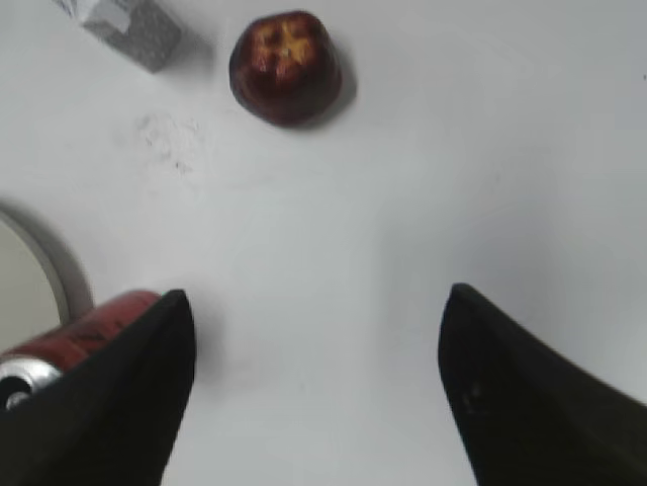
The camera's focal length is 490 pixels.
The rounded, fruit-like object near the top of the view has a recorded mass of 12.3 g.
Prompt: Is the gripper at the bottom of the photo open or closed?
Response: The gripper is open.

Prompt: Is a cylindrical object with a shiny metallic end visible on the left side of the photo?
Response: Yes, a cylindrical object with a shiny metallic end is visible on the left side.

Prompt: What's the depth of the cola at (x=61, y=339) in this frame?
Response: 25.8 cm

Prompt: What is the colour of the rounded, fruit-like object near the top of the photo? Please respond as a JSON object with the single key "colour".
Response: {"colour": "dark red"}

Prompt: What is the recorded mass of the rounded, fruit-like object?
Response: 12.3 g

